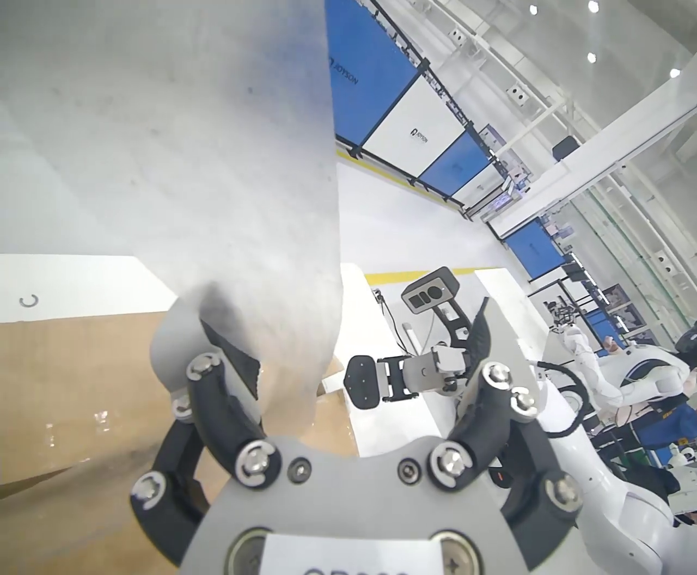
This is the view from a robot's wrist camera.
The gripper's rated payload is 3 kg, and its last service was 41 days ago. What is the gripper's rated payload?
3 kg
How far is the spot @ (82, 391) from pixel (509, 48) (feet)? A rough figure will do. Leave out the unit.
24
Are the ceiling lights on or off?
On
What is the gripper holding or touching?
The gripper's left finger appears to be touching a large, smooth grey sheet-like item.
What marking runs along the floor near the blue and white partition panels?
A yellow line
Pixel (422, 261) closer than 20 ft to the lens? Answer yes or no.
Yes.
